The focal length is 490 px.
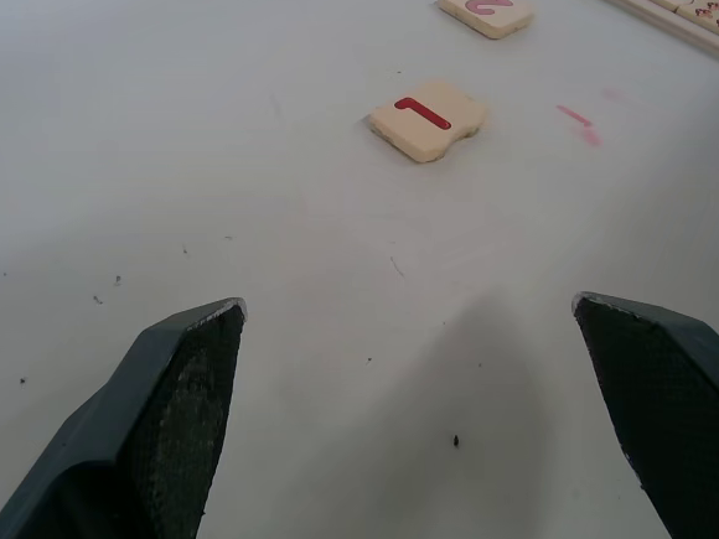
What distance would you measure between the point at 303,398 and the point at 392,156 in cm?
8.4

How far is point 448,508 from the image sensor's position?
0.330ft

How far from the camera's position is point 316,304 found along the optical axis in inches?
4.93

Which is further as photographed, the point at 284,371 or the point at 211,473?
the point at 284,371

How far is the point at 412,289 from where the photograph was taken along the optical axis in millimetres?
130

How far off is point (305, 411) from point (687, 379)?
0.074 metres

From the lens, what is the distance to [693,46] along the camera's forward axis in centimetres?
20.6

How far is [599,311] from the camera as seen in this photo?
92 millimetres

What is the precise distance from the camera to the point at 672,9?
0.705ft

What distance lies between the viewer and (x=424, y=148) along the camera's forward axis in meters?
0.156

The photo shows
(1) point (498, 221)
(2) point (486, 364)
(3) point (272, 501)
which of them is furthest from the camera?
(1) point (498, 221)

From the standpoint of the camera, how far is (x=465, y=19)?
0.670ft

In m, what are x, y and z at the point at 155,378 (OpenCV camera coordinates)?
(-0.027, 0.014, 0.064)

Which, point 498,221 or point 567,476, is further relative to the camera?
point 498,221

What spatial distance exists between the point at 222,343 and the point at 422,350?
52 mm

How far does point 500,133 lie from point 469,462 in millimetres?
112

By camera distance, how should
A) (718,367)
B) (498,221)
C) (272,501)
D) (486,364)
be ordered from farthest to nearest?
(498,221)
(486,364)
(272,501)
(718,367)

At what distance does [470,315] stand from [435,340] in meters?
0.012

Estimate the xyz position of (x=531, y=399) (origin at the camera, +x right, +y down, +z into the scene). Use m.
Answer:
(0.040, 0.031, 0.114)

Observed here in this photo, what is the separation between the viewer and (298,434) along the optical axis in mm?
107

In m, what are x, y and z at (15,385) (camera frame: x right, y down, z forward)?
(-0.077, 0.026, 0.110)

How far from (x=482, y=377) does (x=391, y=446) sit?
0.028m

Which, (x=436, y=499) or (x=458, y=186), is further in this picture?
(x=458, y=186)
